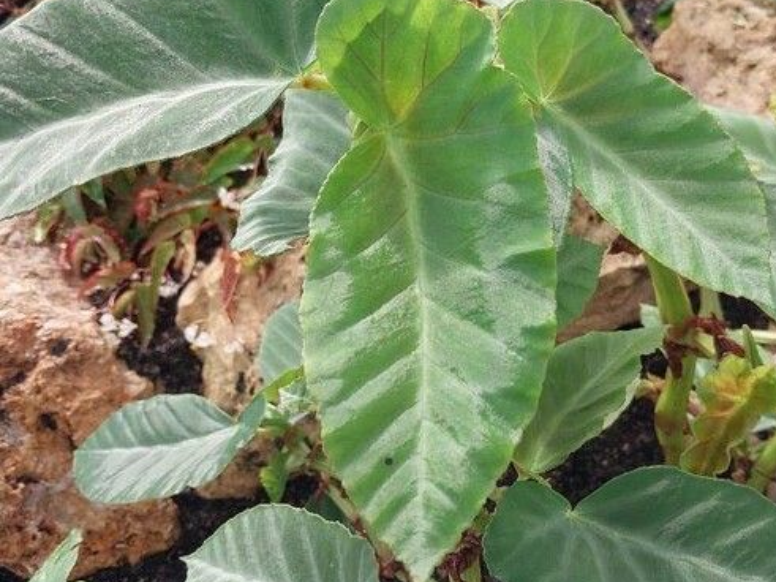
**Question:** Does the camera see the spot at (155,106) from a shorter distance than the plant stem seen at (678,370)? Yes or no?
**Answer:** yes

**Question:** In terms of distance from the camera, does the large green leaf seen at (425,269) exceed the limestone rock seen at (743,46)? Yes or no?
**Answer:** no

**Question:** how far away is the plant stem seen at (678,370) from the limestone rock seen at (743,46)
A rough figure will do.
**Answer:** approximately 11 inches

